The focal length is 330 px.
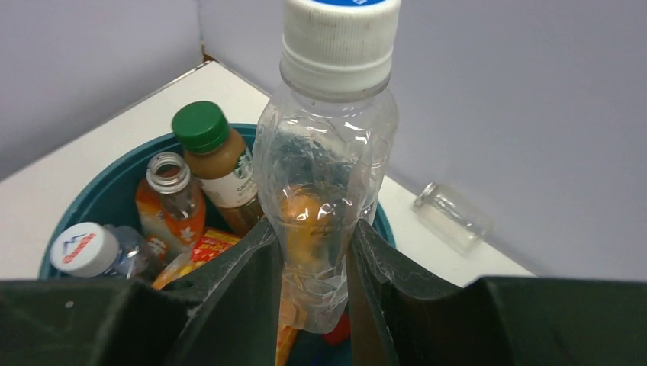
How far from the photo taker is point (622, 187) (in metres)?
0.43

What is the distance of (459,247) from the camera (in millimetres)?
600

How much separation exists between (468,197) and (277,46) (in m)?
0.45

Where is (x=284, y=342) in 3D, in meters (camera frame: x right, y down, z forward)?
(-0.027, 0.122, 0.250)

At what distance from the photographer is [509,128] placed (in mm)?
468

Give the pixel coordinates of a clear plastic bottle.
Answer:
(328, 168)

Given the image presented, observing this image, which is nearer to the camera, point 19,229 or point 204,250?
point 204,250

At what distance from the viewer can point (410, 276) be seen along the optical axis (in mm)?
81

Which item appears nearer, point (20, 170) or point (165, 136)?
point (165, 136)

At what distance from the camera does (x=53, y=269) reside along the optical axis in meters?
0.21

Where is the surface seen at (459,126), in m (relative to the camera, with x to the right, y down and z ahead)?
(0.215, -0.087, 0.511)

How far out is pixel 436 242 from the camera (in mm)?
598

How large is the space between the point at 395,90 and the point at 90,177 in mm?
519

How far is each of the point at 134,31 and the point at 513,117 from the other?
25.48 inches

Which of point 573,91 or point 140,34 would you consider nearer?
point 573,91

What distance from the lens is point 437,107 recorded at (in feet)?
1.69

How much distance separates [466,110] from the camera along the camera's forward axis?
0.49 meters

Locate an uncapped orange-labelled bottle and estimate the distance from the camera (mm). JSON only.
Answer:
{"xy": [169, 190], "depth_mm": 256}

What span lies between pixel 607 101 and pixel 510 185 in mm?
177
